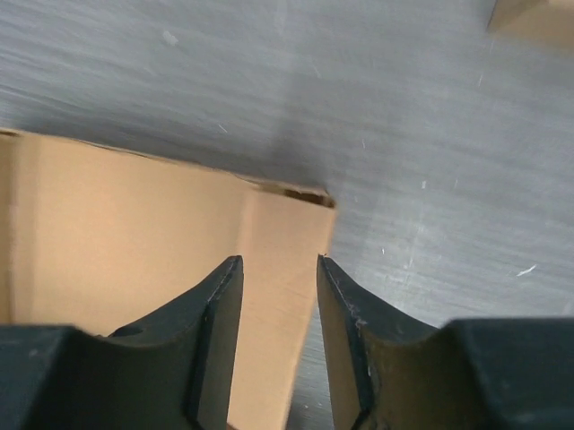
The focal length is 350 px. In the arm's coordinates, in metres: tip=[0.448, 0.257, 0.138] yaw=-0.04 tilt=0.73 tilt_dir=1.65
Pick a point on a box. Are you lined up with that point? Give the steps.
Box: pixel (110, 232)
Going straight down, the gripper lands at: (296, 217)
Error right in the picture ~ -0.155 m
Error up in the picture ~ -0.014 m
Picture right, in the arm's axes = (cos(yaw), sin(yaw)) = (cos(-0.04), sin(-0.04)) = (0.999, -0.040)
Picture up, in the arm's axes = (-sin(yaw), cos(yaw)) = (0.040, 0.999)
Move = error right * picture right + error up * picture up = -0.155 * (0.999, -0.040) + (-0.014) * (0.040, 0.999) = (-0.155, -0.008) m
Goal = tip + move = (0.448, 0.257) + (-0.155, -0.008) = (0.293, 0.249) m
Distance to move = sqrt((-0.155)**2 + (-0.008)**2) = 0.155 m
Lined up (within 0.02 m)? 0.155 >= 0.02, so no
